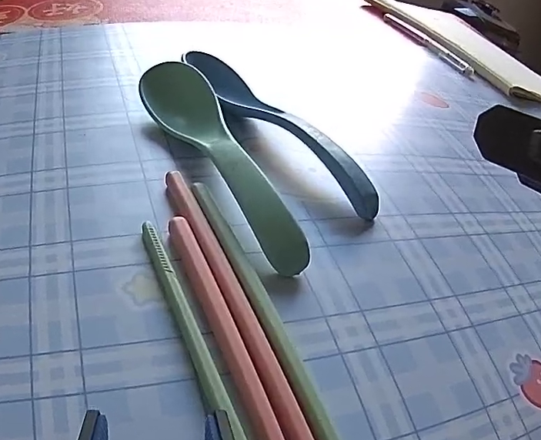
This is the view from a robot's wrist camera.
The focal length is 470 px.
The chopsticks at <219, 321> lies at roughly 14.9 cm from the camera.
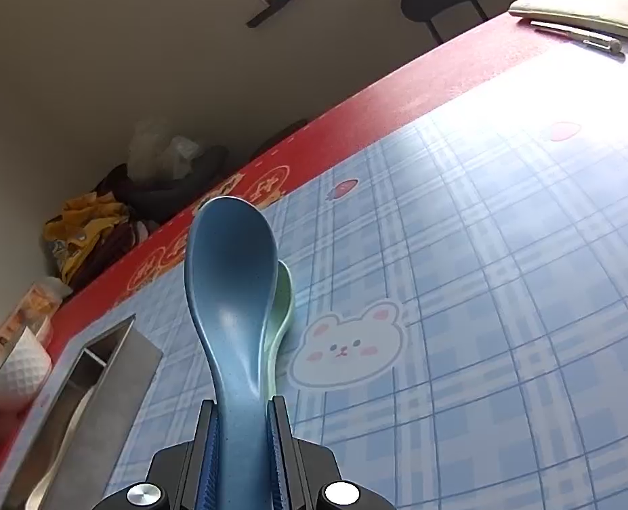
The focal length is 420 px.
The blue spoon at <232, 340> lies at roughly 12.4 cm from the camera.
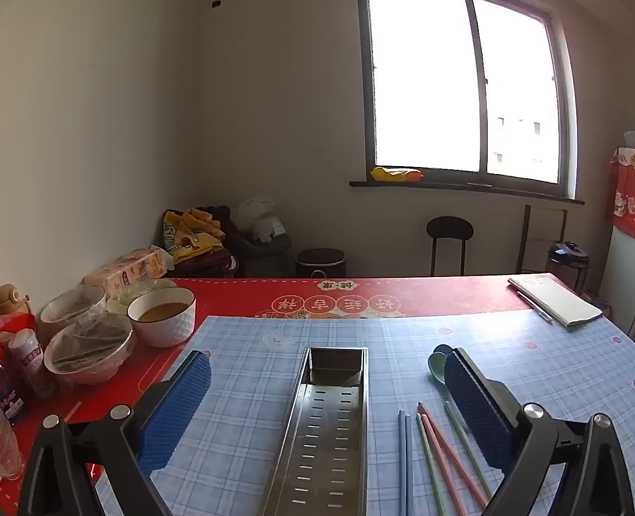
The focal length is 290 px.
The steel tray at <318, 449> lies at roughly 28.6 cm from the camera.
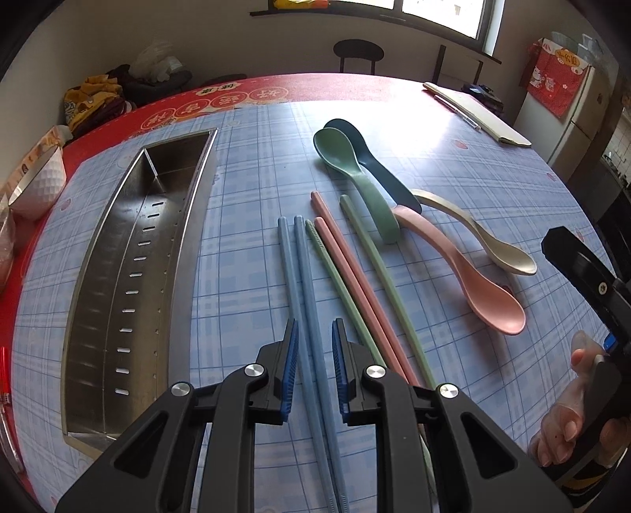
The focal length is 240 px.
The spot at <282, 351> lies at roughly 9.1 cm from the camera.
